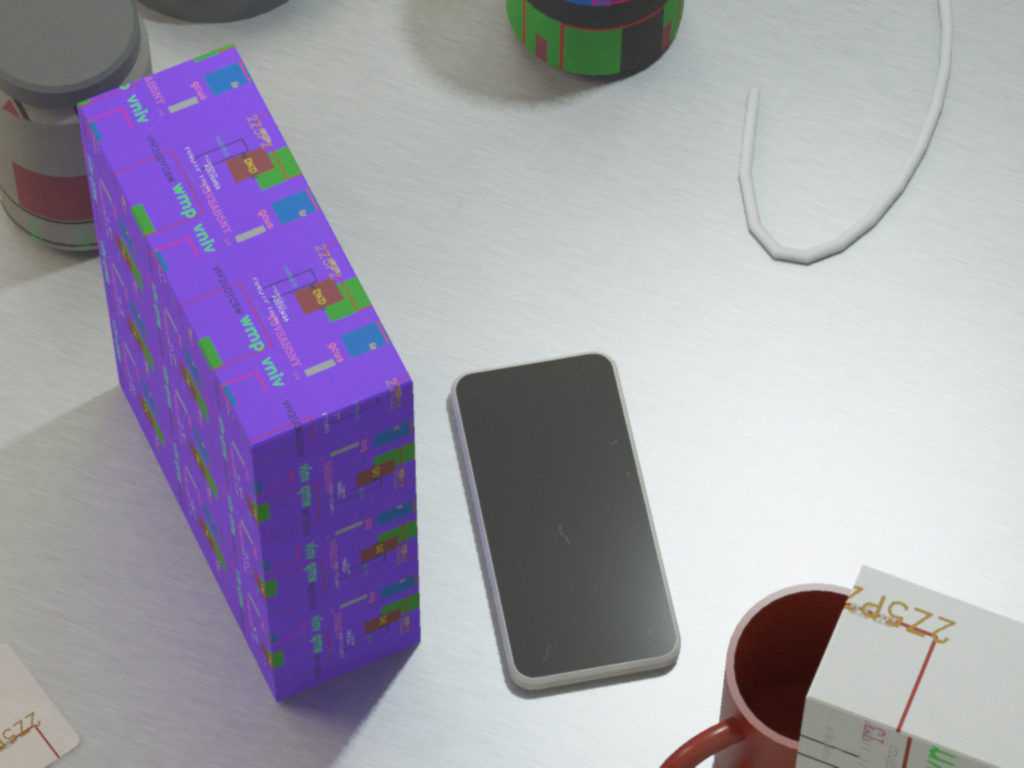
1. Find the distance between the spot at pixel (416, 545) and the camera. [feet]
5.3 feet
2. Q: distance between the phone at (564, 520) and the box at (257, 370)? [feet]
0.8 feet
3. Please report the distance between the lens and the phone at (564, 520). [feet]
5.6 feet
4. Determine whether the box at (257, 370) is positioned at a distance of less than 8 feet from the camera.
yes
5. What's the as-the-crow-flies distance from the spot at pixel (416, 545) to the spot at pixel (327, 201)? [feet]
0.7 feet
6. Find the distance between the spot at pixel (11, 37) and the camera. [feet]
5.5 feet
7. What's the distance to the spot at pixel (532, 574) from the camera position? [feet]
5.5 feet
